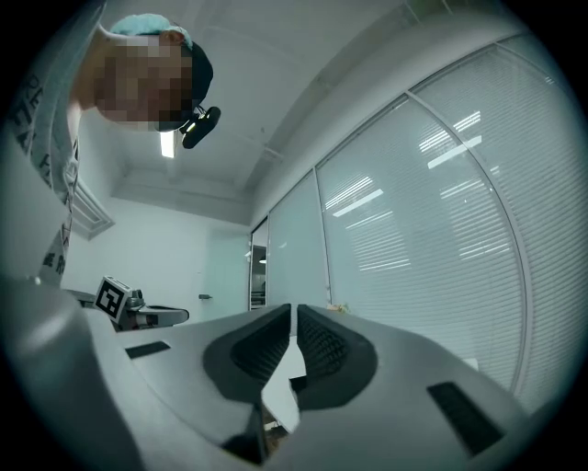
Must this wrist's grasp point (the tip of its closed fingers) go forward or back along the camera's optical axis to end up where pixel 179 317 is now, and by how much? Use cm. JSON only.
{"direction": "forward", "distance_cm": 10.0}

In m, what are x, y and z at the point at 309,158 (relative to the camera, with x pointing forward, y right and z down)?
(1.512, 0.149, -0.916)

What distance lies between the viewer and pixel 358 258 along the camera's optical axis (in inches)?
33.15

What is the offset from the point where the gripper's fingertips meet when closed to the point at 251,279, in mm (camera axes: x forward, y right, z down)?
(2448, -874, 787)

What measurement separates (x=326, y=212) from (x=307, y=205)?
30.0cm

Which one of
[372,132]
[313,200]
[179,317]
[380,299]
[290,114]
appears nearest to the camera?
[179,317]

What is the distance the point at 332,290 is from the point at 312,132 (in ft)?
6.07

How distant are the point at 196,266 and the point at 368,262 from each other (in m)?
2.60

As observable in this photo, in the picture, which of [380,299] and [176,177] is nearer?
[380,299]

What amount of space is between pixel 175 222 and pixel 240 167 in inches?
66.02

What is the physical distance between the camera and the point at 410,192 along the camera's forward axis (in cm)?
62.2

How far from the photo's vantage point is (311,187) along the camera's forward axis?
1392 millimetres

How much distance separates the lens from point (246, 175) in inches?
103.63

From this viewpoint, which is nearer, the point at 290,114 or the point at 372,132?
the point at 372,132

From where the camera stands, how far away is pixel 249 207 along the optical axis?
3106 millimetres

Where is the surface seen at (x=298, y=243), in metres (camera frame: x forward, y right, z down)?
(1.402, 0.016, 0.075)

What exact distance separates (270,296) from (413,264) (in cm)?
157.1

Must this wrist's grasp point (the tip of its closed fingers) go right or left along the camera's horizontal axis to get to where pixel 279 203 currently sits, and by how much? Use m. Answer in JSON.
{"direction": "left", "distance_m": 0.236}

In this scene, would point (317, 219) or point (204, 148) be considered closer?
point (317, 219)

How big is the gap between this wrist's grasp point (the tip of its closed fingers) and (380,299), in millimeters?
798

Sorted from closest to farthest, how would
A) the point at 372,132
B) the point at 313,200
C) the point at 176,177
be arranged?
the point at 372,132 → the point at 313,200 → the point at 176,177

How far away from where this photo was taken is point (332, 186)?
115.4 centimetres

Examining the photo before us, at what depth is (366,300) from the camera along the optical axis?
29.14 inches

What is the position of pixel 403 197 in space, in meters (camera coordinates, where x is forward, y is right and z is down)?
(0.652, 0.604, -0.218)

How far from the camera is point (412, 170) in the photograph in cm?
61.4

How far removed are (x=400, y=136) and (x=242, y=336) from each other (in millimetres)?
1180

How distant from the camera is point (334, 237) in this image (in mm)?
1035
